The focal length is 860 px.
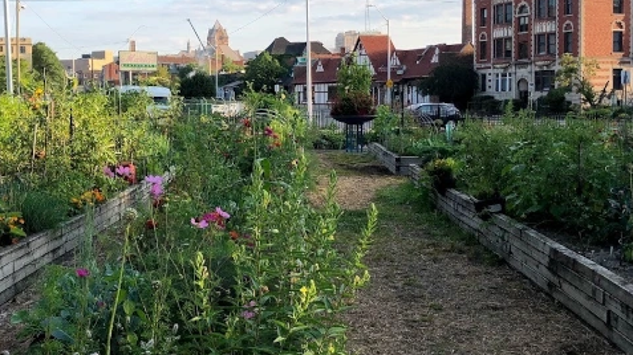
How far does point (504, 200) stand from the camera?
28.9ft

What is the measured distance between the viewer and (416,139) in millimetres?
18845

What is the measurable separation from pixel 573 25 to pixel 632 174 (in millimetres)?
54843

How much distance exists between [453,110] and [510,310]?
36.5m

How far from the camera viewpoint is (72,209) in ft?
27.2

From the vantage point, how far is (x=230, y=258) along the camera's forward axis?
13.8ft

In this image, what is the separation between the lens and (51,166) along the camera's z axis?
9.03 metres

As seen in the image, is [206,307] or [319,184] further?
[319,184]

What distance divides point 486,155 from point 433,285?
9.87 feet

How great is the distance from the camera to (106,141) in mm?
10113

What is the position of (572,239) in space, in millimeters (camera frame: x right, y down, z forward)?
(2082, 504, 7160)

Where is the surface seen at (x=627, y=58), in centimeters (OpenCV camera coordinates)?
(2106, -807, 6005)

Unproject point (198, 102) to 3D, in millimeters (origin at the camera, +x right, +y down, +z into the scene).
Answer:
(-2843, -1805, 20614)

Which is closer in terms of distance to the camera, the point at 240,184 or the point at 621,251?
the point at 621,251

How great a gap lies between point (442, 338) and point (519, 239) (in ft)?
7.09

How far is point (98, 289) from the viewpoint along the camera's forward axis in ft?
12.9

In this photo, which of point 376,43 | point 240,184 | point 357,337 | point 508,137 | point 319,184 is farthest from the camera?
point 376,43

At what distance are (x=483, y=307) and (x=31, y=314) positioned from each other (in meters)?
3.81

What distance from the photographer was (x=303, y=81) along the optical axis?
79205mm

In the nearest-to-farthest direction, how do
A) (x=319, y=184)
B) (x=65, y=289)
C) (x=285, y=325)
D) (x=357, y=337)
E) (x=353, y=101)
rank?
1. (x=285, y=325)
2. (x=65, y=289)
3. (x=357, y=337)
4. (x=319, y=184)
5. (x=353, y=101)

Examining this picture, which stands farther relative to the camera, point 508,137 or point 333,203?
point 508,137

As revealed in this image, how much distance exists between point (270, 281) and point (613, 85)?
195ft

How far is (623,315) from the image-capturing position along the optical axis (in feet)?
17.2
